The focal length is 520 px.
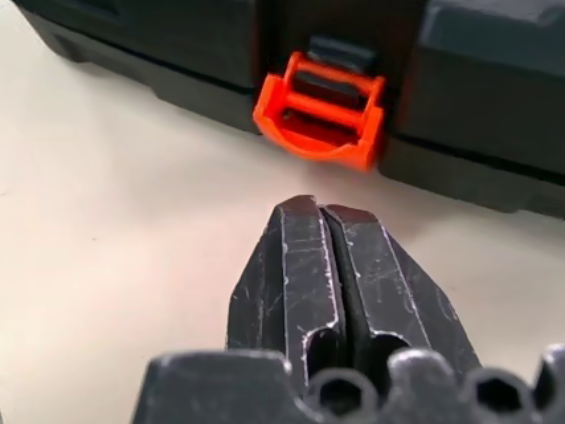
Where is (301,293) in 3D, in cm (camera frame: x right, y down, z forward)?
(0.2, 1.0, 6.5)

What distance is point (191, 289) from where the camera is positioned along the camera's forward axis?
0.448 ft

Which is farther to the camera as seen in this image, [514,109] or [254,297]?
[514,109]

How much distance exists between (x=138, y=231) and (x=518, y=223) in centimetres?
10.0

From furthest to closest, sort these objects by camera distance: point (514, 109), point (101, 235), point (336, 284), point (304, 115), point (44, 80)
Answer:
point (44, 80), point (101, 235), point (304, 115), point (514, 109), point (336, 284)

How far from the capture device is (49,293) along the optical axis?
139mm

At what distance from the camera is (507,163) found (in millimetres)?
114

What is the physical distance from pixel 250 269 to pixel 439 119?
0.194 feet

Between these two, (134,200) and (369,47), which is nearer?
(369,47)

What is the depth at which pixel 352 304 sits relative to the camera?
6.6cm

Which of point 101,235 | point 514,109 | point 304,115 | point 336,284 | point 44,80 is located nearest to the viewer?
point 336,284

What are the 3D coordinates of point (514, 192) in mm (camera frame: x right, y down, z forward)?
(54, -5, 121)

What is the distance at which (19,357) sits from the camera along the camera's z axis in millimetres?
131

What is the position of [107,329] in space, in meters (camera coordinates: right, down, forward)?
(-0.044, 0.030, 0.134)

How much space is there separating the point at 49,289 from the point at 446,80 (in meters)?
0.111

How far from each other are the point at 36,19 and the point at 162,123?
0.154 feet

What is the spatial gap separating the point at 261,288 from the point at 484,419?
0.031 metres

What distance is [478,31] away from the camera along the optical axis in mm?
94

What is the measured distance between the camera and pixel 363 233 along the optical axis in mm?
78

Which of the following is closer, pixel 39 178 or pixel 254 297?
pixel 254 297

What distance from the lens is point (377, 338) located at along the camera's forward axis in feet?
0.201

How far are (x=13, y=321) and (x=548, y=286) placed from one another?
5.26 inches

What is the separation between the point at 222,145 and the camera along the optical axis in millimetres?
155
